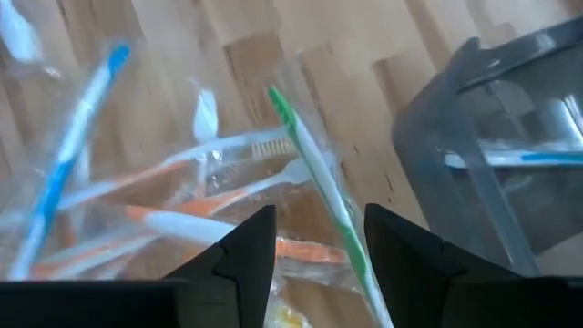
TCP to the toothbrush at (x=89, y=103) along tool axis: 6.5 centimetres
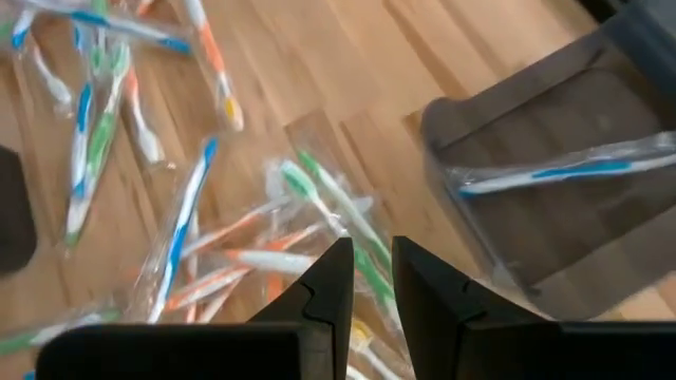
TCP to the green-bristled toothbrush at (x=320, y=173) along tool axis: 14.7 centimetres
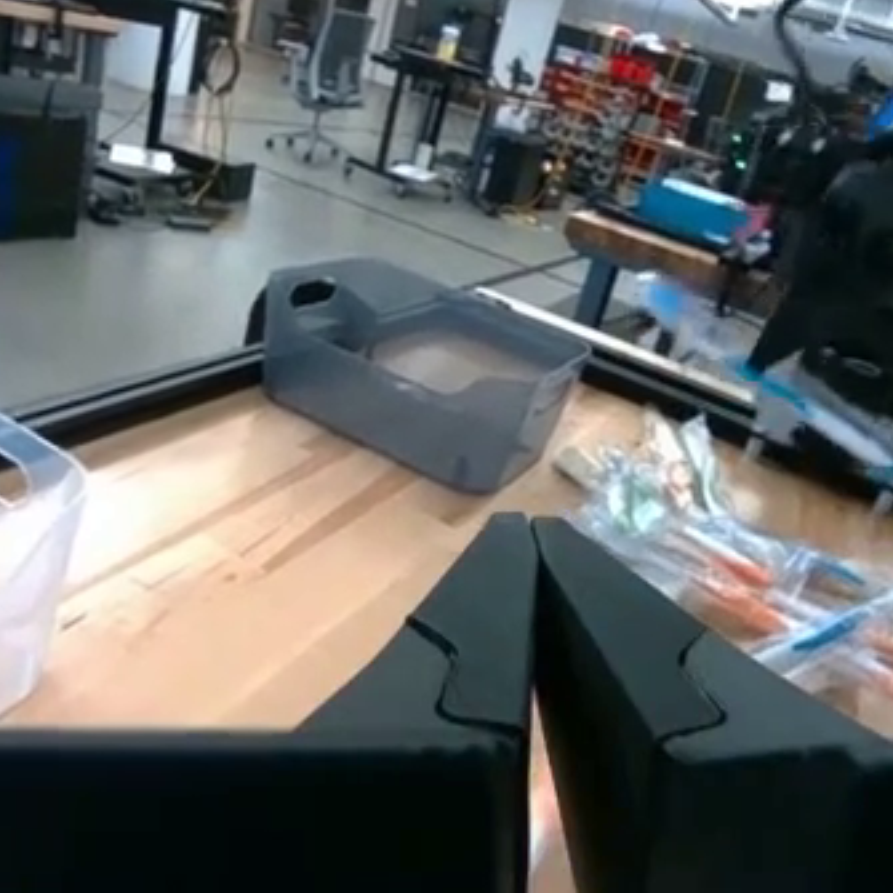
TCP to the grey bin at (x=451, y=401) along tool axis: 39.2 centimetres
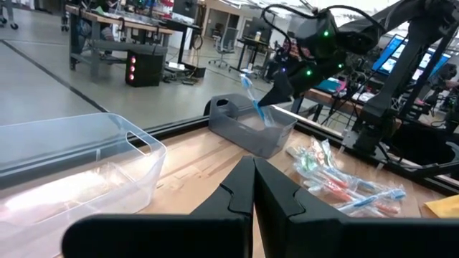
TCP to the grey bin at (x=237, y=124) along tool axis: 41.2 centimetres
